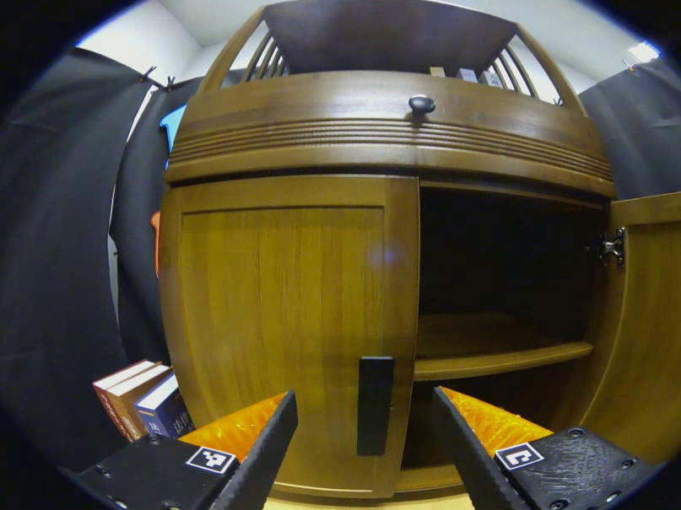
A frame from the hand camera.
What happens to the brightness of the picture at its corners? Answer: The corners fade to black, with a bluish tint along the edge.
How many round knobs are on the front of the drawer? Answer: There is one round knob on the drawer.
How far into the scene is the shelf at x=499, y=360, counting from the camera? (Unit: inches) Number only. Answer: 8.7
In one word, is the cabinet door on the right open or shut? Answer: Open
In this image, is the point at x=460, y=456 over 6 in away from the camera? Answer: no
Any idea how far the wooden shoe cabinet at x=385, y=132 is from the shelf at x=499, y=360? (Unit: inches) Number only. Answer: 11.0
